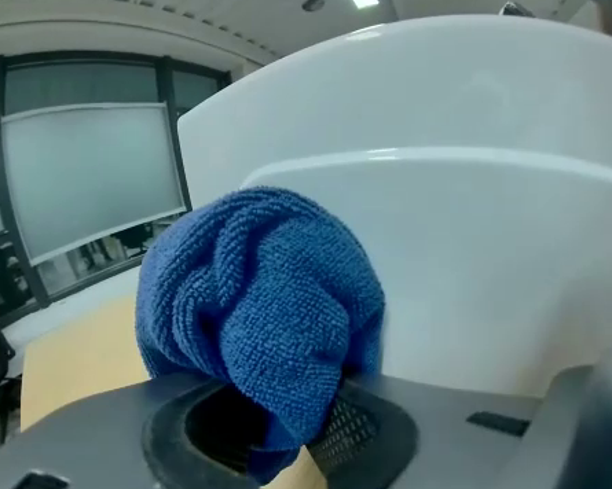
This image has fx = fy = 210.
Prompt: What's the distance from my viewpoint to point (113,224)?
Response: 1.5 m

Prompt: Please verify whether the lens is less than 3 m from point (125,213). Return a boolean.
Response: true

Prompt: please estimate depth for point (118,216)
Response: 1.6 m

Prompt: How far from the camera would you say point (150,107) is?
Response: 1.7 m

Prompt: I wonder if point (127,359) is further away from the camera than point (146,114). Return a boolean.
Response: false

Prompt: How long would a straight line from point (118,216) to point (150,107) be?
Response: 1.3 m

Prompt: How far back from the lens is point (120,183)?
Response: 1.6 m

